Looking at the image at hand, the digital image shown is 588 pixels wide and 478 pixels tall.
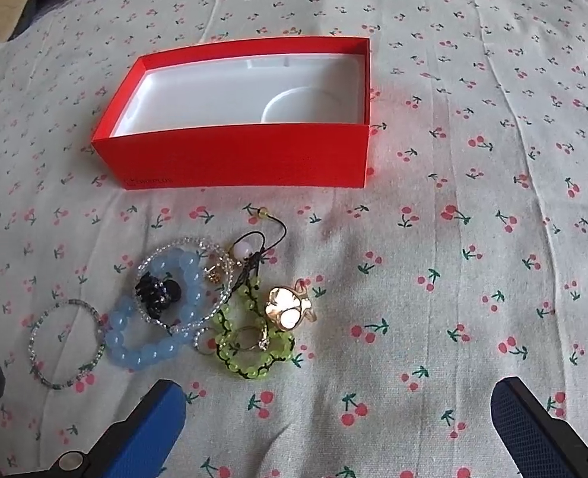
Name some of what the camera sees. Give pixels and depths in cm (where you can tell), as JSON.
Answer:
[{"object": "lime bead bracelet", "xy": [249, 363]}, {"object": "chunky blue bead bracelet", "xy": [143, 353]}, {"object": "open red box", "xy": [242, 152], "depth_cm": 21.1}, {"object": "thin green bead bracelet", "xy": [62, 381]}, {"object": "bedspread", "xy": [576, 245], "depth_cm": 18.5}]

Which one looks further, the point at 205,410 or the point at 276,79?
the point at 276,79

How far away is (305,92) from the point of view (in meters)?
0.233

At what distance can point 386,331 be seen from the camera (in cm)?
17.6

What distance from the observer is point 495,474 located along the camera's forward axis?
125 mm

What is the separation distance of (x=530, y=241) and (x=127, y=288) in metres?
0.252

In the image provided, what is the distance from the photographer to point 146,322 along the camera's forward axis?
19.8 cm

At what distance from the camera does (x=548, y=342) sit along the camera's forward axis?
0.159m

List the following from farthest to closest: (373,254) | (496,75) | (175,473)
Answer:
1. (496,75)
2. (373,254)
3. (175,473)

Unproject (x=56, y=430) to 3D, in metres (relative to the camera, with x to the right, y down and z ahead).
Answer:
(-0.145, 0.105, 0.161)

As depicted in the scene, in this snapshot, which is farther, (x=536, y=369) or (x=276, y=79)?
(x=276, y=79)

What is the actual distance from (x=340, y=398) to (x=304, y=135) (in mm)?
137

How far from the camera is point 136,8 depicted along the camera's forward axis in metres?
0.381

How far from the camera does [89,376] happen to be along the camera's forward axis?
18.1 cm

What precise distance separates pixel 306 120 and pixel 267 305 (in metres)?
0.116

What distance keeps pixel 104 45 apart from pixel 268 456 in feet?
1.557

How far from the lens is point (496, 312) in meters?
0.175

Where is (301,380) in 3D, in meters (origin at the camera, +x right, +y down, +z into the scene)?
(0.002, 0.069, 0.169)
